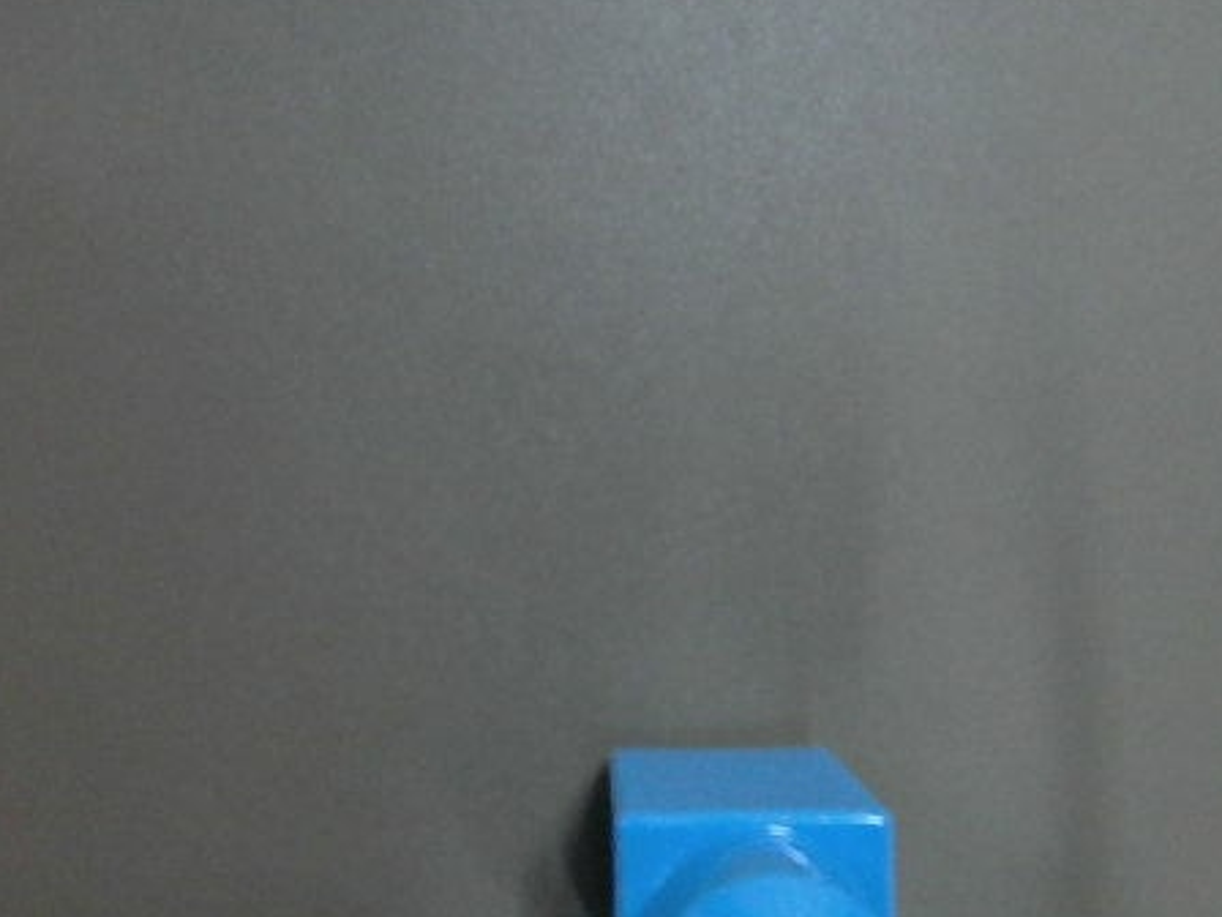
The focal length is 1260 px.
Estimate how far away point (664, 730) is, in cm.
18.3
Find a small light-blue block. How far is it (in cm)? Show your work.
Position in the image: (748, 852)
Opposite edges: (616, 882), (892, 877)
Span in pixels = sqrt((892 - 616)^2 + (882 - 877)^2) = 276 px
Real span: about 3.3 cm
Depth = focal length * real span / span in pixels = 1260 * 3.3 / 276 = 15.1 cm
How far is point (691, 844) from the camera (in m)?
0.146
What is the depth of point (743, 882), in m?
0.136
